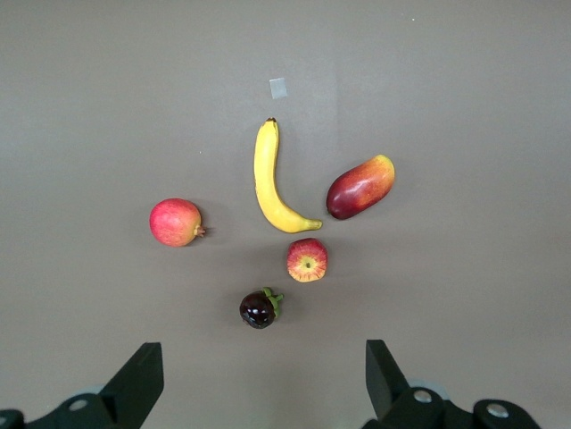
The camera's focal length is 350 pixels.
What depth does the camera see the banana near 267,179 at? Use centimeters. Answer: 53.4 centimeters.
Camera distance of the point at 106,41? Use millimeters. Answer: 541 millimeters.
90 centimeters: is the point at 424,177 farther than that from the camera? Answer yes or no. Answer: No.
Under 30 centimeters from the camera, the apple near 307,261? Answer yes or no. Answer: No.
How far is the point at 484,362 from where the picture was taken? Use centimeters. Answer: 60.4 centimeters.
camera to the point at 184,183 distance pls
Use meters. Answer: 0.576 meters.
